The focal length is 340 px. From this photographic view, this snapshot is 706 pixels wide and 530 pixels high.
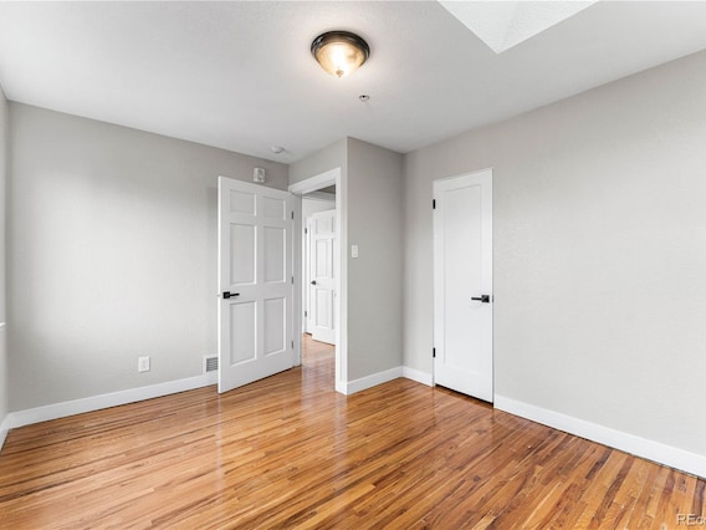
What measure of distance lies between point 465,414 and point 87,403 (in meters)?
3.12

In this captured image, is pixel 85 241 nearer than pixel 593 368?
No

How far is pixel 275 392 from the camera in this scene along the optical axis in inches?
129

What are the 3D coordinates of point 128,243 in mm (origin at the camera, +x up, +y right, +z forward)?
(192, -1981, 3059)

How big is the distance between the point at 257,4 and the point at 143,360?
116 inches

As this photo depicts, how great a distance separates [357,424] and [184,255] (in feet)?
7.38

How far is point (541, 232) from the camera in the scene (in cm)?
264

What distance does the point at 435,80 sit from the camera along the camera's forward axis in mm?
2252

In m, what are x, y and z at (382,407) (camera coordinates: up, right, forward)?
(-1.22, 0.25, 2.93)

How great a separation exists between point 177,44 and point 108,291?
2.12 meters

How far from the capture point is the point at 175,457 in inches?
87.1

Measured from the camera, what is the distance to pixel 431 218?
11.4ft

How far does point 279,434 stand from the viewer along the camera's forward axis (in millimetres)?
2487

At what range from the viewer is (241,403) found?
3.03 meters

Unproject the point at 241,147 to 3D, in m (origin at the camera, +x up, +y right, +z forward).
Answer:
(1.21, -1.14, 3.55)

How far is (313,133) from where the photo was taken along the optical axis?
3.17 m

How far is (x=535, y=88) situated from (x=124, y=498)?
11.5 ft

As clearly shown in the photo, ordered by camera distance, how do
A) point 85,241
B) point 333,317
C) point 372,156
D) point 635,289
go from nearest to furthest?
point 635,289
point 85,241
point 372,156
point 333,317

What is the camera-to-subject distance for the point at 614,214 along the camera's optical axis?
2270 mm

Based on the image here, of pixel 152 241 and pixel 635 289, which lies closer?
pixel 635 289

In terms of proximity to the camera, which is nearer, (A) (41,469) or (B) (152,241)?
(A) (41,469)

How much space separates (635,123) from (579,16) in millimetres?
927

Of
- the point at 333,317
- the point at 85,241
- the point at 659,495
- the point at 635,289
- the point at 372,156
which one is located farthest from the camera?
the point at 333,317
